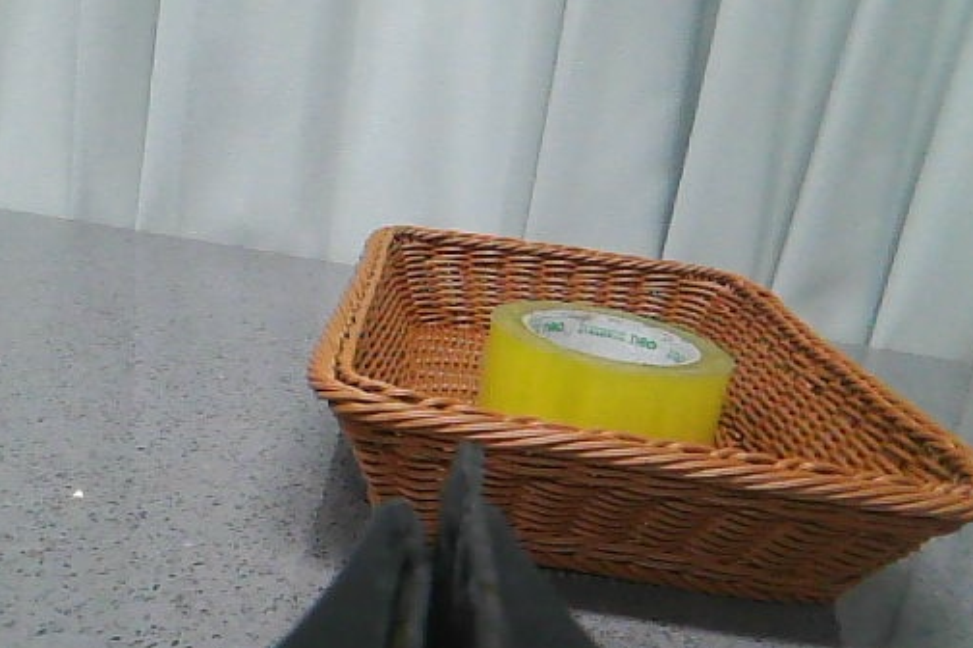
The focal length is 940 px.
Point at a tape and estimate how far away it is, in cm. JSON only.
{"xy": [580, 365], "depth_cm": 38.3}
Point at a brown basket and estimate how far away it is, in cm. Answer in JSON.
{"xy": [827, 477], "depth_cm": 29.7}
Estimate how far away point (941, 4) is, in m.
0.725
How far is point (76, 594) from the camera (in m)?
0.288
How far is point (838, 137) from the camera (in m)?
0.751
